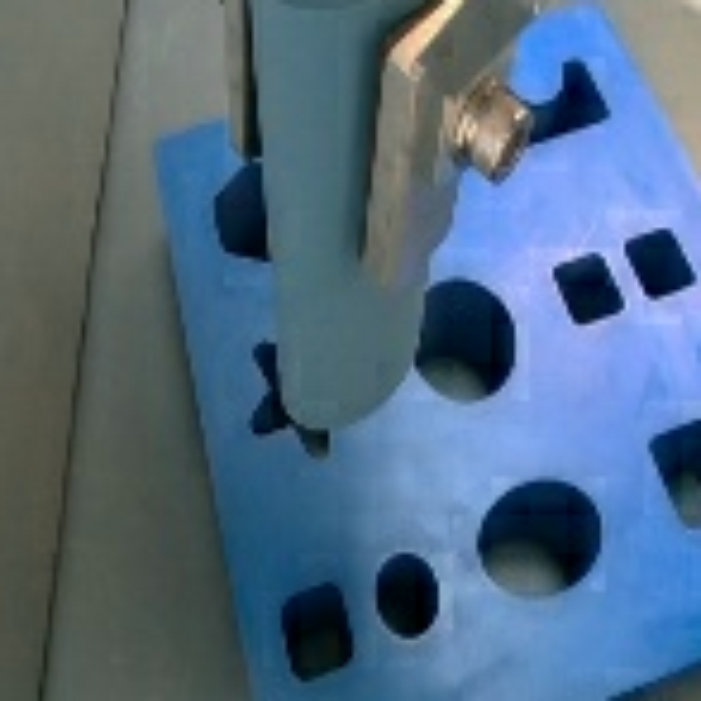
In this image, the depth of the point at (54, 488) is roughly 0.32 m.
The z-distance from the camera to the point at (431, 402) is 0.29 m.
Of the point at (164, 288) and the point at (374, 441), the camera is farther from the point at (164, 288).
